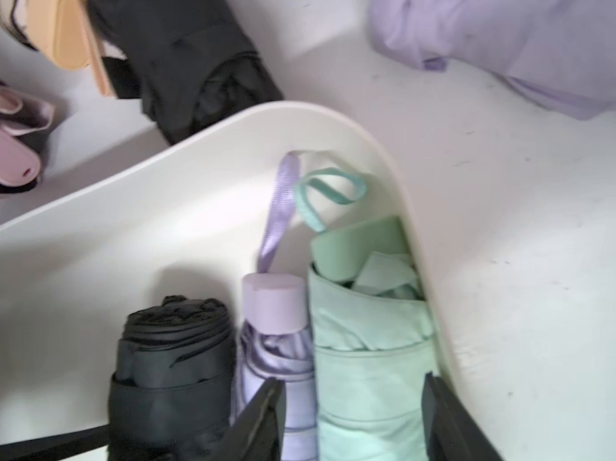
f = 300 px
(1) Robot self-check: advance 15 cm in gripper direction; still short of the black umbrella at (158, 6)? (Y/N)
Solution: N.
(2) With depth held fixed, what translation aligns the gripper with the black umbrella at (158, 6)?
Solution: Left 9.9 cm / up 11.1 cm.
